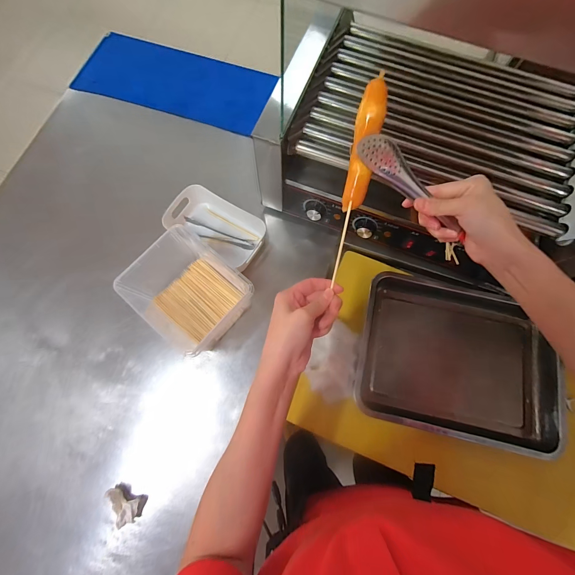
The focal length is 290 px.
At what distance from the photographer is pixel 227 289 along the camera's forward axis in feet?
1.952

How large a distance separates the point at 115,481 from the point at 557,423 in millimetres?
823

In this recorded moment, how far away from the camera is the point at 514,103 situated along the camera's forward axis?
1.754ft

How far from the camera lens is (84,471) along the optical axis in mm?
513

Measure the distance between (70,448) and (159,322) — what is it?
268 millimetres

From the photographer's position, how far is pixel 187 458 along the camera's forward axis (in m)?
0.543

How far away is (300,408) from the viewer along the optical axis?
57.6 cm

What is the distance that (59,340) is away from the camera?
0.565 m

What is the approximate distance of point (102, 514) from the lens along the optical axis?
491mm

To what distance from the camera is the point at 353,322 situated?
626mm

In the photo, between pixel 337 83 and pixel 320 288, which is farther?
pixel 337 83

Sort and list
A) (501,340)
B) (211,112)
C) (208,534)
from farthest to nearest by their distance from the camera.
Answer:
(211,112) → (501,340) → (208,534)

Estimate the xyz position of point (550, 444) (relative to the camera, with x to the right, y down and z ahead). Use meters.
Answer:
(0.489, 0.291, 0.530)

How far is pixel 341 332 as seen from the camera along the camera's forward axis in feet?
1.883

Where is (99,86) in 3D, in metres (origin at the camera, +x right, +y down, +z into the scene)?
(-0.481, -0.515, 0.731)

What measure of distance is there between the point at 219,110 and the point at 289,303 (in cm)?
64.1

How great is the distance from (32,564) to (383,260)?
84.4 cm

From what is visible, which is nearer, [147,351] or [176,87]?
[147,351]

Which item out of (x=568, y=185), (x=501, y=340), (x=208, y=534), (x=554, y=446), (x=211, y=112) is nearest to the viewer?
(x=208, y=534)

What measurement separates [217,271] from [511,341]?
25.45 inches

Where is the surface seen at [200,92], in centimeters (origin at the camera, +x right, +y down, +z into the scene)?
(-23.0, -51.2, 75.1)

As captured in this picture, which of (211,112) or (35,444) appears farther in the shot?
(211,112)

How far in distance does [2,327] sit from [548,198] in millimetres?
1047
